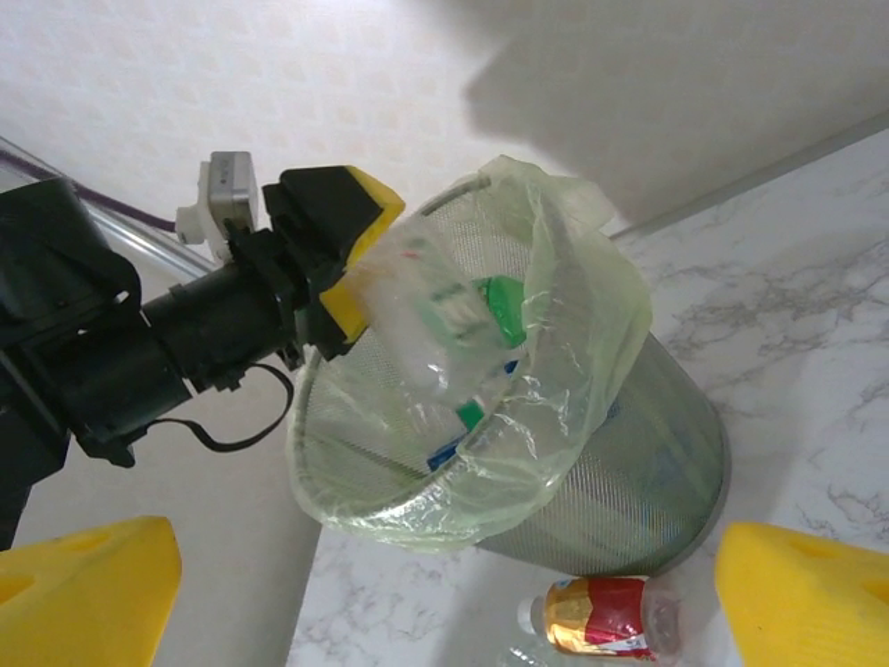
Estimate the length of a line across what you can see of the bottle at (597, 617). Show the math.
Actual size ~ 13.2 cm
Endpoints: (518, 613), (676, 622)
Apparent size = sqrt((676 - 518)**2 + (622 - 613)**2) = 158 px
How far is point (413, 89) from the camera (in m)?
0.582
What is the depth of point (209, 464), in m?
0.845
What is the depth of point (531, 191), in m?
0.310
